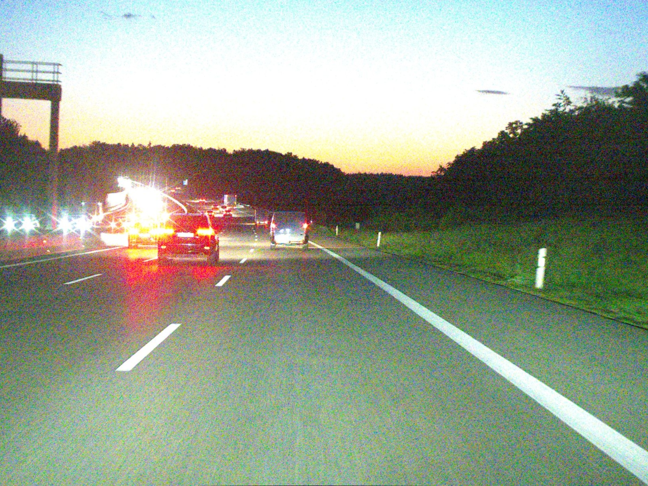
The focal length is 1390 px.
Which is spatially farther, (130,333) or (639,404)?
(130,333)

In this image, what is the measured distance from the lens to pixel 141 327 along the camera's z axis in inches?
744

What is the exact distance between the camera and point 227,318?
20.9m

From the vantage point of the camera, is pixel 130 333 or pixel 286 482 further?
pixel 130 333

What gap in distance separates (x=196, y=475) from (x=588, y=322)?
44.9 ft

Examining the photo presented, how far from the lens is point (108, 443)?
30.6 feet

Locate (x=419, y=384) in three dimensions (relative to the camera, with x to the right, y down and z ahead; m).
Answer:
(0.91, 1.33, 13.16)

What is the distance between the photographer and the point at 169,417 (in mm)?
10530

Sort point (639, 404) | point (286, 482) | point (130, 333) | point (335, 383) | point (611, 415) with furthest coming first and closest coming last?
point (130, 333)
point (335, 383)
point (639, 404)
point (611, 415)
point (286, 482)

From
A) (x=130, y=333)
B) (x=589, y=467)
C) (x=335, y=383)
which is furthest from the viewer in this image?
(x=130, y=333)

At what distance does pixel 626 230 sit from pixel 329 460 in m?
35.6

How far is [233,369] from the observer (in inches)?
547

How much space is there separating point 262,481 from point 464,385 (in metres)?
4.99

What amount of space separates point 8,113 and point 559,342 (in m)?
52.5

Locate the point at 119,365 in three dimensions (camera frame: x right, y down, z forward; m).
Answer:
(-2.08, 1.24, 14.11)

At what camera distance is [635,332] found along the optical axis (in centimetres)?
1922

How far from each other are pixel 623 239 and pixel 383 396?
31383 mm

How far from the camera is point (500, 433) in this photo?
32.8 ft

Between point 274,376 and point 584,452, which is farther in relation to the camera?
point 274,376

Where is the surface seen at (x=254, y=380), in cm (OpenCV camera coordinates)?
(-65, 129, 1311)

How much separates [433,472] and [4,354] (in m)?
7.85

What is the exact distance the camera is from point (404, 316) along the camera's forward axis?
2177cm

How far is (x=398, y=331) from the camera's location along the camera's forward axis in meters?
18.9
